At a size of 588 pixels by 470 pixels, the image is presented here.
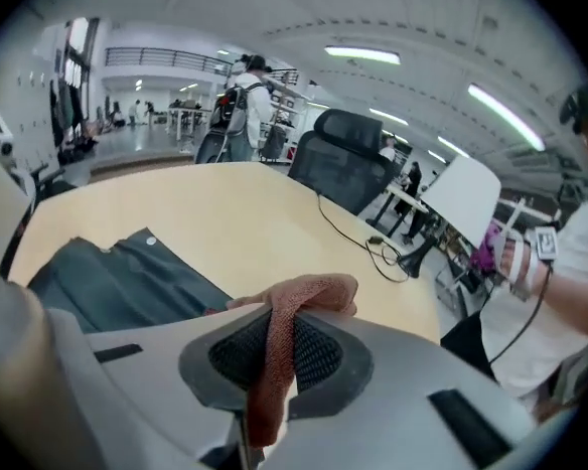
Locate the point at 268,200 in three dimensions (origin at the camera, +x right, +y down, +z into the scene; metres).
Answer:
(-0.079, -0.107, 0.461)

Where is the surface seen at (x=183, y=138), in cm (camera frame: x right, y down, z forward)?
(-268.4, -241.1, 283.3)

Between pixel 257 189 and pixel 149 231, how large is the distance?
35.4cm

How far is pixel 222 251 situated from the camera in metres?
0.255

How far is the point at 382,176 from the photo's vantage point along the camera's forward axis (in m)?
0.537

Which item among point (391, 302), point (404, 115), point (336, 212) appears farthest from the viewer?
point (404, 115)

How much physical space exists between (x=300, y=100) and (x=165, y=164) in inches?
126.95

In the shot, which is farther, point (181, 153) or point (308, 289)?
point (181, 153)

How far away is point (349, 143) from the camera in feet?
1.893

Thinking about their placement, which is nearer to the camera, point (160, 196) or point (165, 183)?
point (160, 196)

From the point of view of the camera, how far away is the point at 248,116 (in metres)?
1.065

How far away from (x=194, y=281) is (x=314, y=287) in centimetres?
17.6

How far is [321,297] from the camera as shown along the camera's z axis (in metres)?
0.101

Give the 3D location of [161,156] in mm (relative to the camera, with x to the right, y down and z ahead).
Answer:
(-2267, -1374, 1909)

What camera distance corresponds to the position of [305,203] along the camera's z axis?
1.729ft

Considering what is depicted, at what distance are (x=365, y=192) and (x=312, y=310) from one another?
0.608 metres

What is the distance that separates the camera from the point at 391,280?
0.354 m

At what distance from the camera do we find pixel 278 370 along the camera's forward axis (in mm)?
83

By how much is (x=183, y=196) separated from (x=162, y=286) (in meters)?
0.277

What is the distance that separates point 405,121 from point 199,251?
553.6 centimetres

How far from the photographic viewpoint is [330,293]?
103 mm

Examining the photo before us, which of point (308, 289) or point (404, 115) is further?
point (404, 115)

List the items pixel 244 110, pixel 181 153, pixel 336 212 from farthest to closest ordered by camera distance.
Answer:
pixel 181 153 > pixel 244 110 > pixel 336 212
